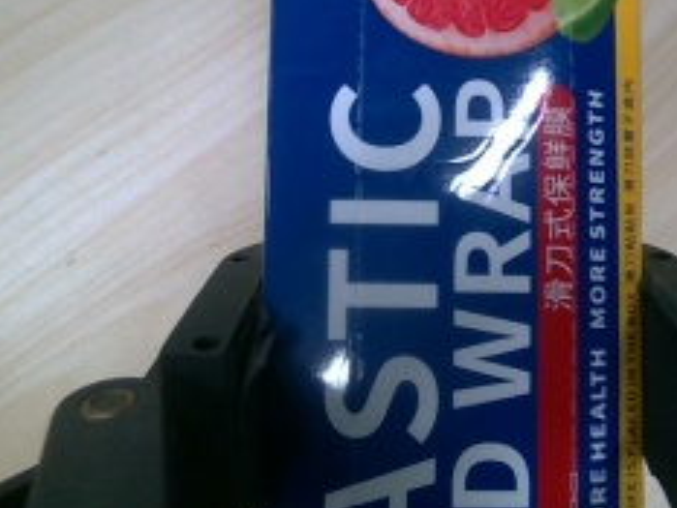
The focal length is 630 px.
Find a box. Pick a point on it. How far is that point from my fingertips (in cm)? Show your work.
Where the fingertips would meet: pixel (434, 288), depth ~ 11.4 cm
Box: pixel (451, 486), depth ~ 8.0 cm
Ahead = object depth - fingertip depth = 8.0 - 11.4 = -3.4 cm
Right of the fingertips ~ -0.1 cm
Down from the fingertips ~ 2.3 cm
Total distance = sqrt(ahead**2 + right**2 + down**2) = sqrt((-3.4)**2 + (-0.1)**2 + 2.3**2) = 4.1 cm
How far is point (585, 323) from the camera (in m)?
0.084
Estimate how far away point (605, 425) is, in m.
0.083
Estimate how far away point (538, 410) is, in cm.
8.2
